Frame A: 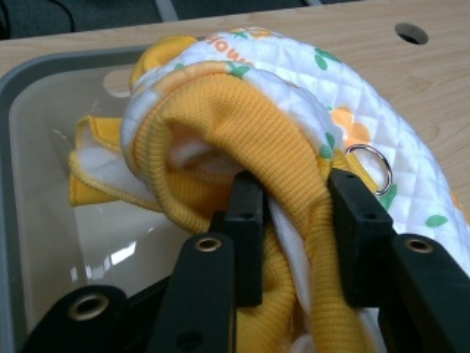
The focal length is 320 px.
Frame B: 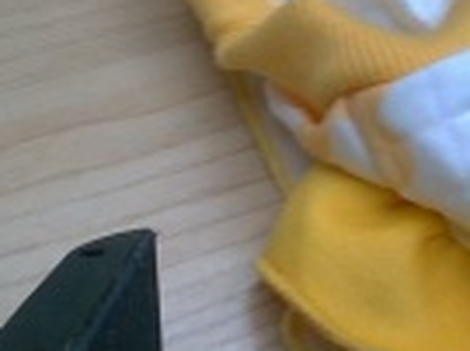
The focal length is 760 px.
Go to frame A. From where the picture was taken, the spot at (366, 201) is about 0.078 m away.
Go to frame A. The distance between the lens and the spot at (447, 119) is 0.337 m.
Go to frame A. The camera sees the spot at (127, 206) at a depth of 0.246 m.
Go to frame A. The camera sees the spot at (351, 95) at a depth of 0.138 m.
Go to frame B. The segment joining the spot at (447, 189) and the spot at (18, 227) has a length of 0.084 m.
